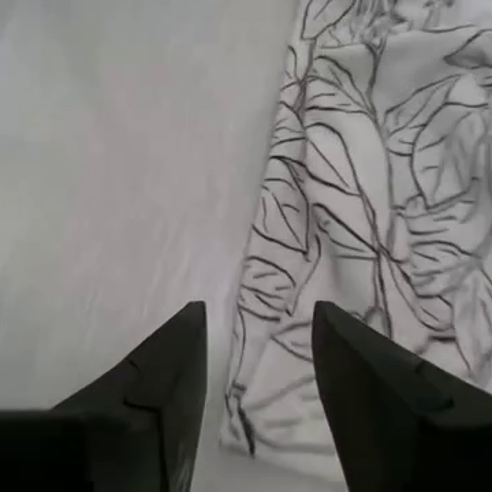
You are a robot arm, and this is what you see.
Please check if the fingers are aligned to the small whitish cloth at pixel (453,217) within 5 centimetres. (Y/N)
N.
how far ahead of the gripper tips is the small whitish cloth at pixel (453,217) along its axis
It's 0.097 metres.
